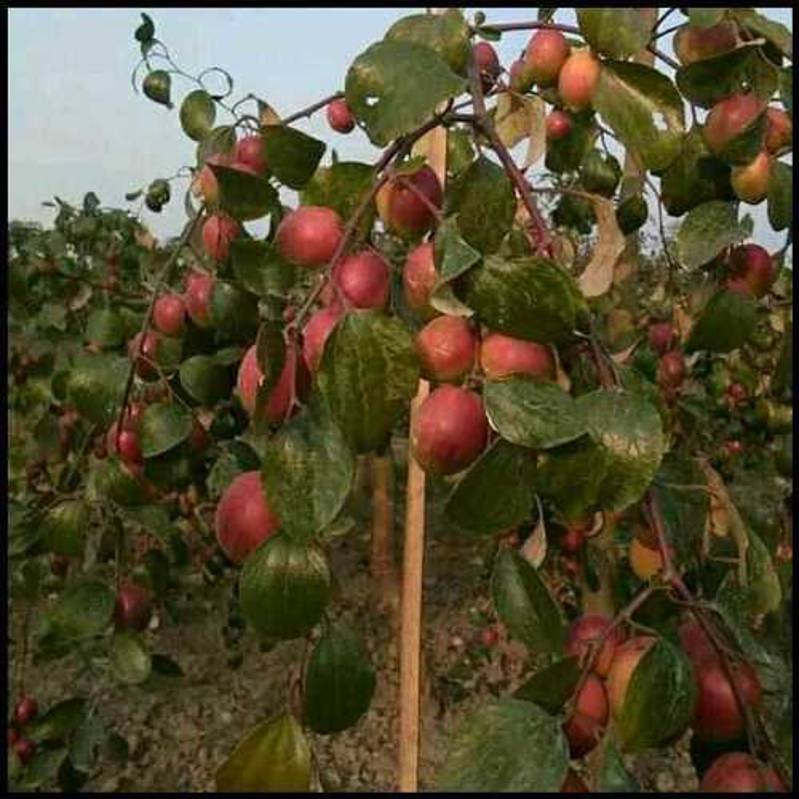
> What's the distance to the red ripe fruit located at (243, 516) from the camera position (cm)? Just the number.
58.9
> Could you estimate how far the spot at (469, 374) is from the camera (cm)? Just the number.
58.2
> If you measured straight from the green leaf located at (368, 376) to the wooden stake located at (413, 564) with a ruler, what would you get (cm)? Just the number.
31.4
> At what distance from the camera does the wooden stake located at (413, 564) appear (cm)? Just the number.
84.5
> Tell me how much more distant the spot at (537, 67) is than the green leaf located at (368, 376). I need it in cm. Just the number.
19.0
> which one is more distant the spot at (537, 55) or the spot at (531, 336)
spot at (537, 55)
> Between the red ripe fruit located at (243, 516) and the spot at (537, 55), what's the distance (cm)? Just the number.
32.6
